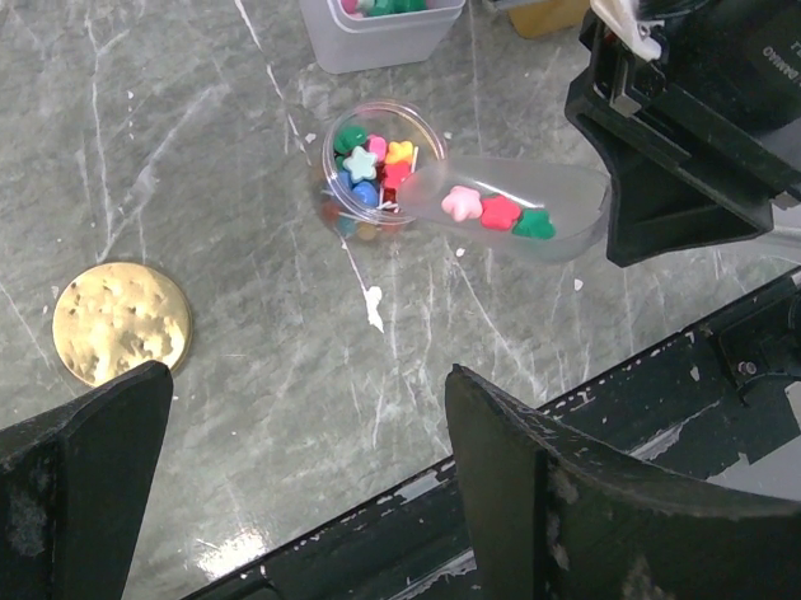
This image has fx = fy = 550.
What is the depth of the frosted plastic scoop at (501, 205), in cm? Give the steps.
Actual size ≈ 5.3 cm
Opposite edges: (497, 249), (507, 159)
Size in the image = √((507 - 497)² + (249 - 159)²) = 91 px
Distance = focal length · actual size / size in the image = 550 · 5.3 / 91 = 32.0 cm
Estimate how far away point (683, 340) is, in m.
0.462
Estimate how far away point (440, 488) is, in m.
0.392
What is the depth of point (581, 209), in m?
0.289
